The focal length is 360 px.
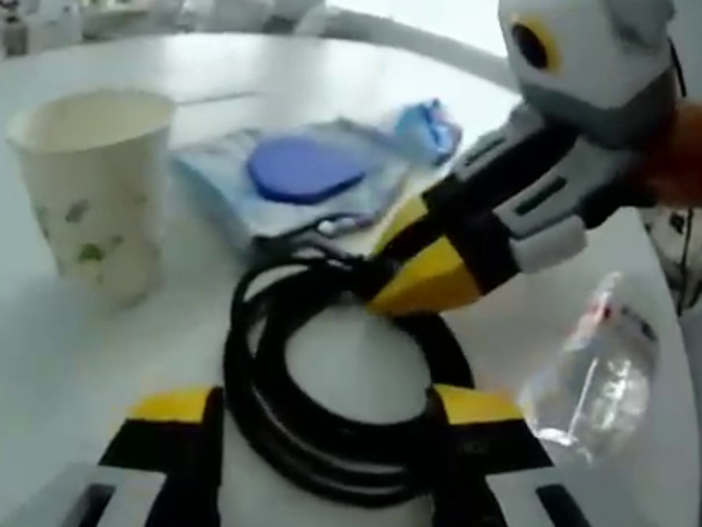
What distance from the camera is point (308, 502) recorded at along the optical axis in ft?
0.330

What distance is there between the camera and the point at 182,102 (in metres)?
0.345

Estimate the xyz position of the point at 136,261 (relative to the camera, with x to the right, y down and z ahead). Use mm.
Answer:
(-87, 1, 130)

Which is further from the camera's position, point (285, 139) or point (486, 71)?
point (486, 71)

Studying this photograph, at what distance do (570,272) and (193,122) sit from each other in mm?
367

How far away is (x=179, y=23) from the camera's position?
1999 mm

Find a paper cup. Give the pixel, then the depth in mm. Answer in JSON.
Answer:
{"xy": [96, 186], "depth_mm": 94}

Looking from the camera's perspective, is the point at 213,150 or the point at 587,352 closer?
the point at 587,352

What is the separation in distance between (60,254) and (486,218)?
0.570ft

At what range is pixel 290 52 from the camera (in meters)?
0.789

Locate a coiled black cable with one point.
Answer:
[256, 400]

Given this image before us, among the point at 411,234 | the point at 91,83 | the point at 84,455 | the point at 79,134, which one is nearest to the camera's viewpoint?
the point at 84,455

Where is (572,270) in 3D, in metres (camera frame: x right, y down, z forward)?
(0.188, 0.009, 0.268)

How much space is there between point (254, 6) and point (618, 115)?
8.441 ft

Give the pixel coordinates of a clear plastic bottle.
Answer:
(599, 366)

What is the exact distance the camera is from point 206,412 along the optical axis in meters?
0.087

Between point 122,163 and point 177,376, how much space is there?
0.080 m

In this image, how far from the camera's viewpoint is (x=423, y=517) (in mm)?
103

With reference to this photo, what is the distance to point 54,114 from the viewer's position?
0.104 metres

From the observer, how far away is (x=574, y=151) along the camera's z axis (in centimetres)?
13.1
